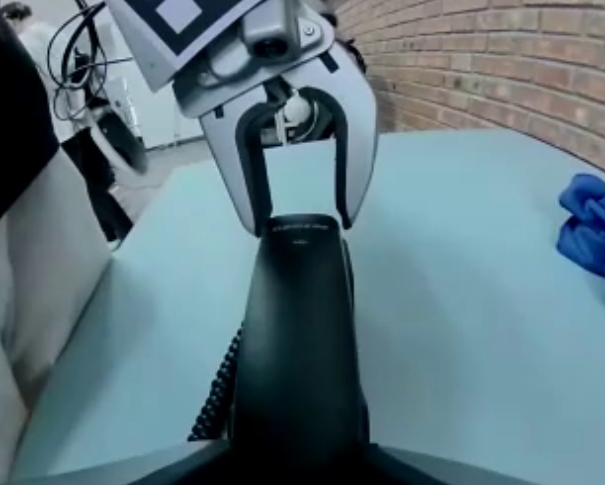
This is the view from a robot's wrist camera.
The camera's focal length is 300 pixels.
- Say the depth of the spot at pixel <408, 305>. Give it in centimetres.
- 20.6 centimetres
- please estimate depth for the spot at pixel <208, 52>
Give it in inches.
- 6.1 inches
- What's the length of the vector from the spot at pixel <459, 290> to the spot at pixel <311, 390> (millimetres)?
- 166 millimetres
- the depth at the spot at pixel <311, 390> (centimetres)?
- 9.9 centimetres
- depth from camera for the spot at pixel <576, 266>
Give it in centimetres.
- 21.9 centimetres
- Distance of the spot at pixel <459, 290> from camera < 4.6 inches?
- no
